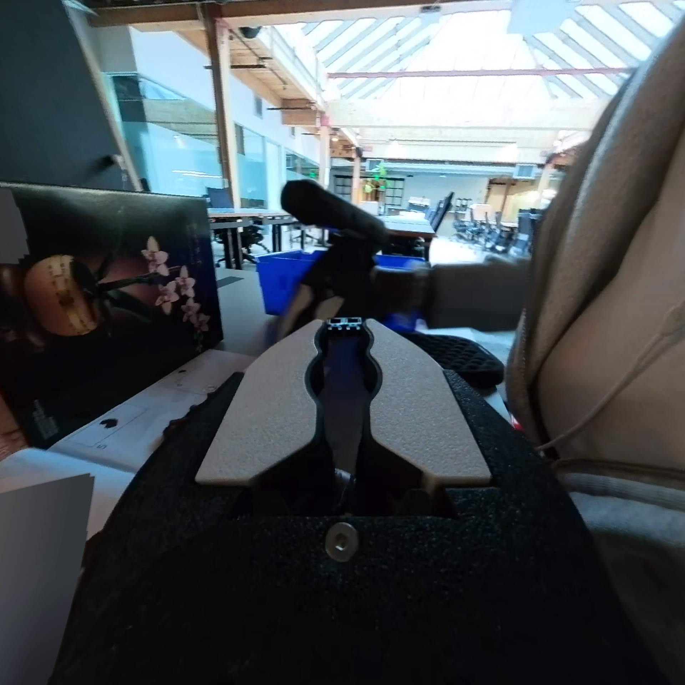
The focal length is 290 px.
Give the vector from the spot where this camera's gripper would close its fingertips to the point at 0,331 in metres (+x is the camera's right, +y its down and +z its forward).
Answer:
(-0.224, 0.002, 0.044)

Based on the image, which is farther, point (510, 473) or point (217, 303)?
point (217, 303)

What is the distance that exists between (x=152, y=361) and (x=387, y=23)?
6085 millimetres

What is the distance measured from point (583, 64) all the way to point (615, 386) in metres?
6.81

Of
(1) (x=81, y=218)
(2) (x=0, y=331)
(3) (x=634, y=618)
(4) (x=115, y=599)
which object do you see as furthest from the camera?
(1) (x=81, y=218)

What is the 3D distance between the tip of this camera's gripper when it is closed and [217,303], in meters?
0.31

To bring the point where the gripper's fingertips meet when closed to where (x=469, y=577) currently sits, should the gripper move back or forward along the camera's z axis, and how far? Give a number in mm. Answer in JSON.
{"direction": "back", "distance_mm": 99}

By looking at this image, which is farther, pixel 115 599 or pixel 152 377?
pixel 152 377

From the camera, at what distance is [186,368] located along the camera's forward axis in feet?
1.14

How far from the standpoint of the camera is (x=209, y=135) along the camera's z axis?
440.7 centimetres

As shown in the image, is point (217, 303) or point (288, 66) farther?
point (288, 66)

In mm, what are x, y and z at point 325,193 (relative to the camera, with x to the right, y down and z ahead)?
(-14, -124, 239)

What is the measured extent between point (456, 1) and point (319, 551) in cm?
457.2

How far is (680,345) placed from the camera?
11.8cm

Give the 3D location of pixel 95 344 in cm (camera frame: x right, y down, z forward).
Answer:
(-21.3, 0.1, 24.8)

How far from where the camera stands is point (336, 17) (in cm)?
318.9

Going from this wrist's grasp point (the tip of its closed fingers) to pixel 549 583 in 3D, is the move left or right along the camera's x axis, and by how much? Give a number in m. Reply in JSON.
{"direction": "right", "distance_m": 0.033}

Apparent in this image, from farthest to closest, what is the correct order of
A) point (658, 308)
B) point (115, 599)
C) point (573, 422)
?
1. point (573, 422)
2. point (658, 308)
3. point (115, 599)

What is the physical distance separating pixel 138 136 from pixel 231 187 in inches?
54.55

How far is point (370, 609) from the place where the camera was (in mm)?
42

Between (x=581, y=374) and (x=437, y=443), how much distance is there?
0.15 meters

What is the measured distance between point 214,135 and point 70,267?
18.077 ft

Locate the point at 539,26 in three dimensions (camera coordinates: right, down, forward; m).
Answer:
(1.915, -3.070, 2.793)

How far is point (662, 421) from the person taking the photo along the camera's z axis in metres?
0.12

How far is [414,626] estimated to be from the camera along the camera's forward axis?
0.134 feet

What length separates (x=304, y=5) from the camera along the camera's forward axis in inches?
124.04

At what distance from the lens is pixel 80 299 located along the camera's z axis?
0.23m
